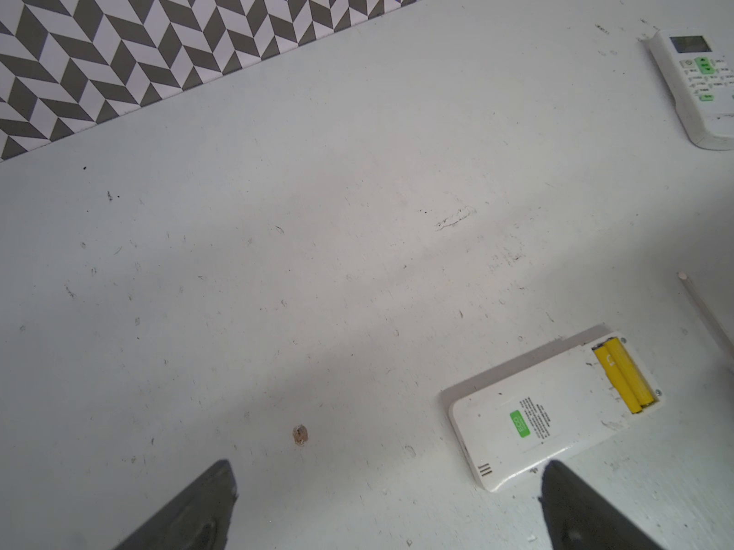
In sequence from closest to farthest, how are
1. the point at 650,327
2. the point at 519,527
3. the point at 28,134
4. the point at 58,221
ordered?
the point at 519,527 → the point at 650,327 → the point at 58,221 → the point at 28,134

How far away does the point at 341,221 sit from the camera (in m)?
0.285

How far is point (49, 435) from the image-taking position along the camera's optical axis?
223mm

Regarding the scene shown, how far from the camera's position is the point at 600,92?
0.332 m

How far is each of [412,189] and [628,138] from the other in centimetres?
21.7

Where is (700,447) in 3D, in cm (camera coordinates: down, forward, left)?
(10.7, 18.8, -22.2)

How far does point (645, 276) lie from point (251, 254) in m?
0.327

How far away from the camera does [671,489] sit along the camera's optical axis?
179 millimetres

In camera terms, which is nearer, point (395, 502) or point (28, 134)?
point (395, 502)

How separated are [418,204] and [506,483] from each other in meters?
0.212

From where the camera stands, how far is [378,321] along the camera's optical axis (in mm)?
241

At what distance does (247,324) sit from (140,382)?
0.283ft

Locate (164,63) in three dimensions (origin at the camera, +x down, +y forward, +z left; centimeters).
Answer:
(-22.2, 37.9, 22.8)

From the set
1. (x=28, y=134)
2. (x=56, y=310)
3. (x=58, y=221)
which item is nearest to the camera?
(x=56, y=310)

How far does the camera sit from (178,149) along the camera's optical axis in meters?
0.343

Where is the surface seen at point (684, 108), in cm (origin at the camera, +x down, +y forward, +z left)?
(-15.4, 30.3, -31.1)

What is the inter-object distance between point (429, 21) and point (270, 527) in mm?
519

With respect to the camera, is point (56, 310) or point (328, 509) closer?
point (328, 509)

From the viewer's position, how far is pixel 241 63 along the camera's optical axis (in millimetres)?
408

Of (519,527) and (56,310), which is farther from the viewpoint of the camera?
(56,310)

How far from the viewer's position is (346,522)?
18.6 cm

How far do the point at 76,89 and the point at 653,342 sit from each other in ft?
1.941

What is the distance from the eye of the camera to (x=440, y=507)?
7.32 inches
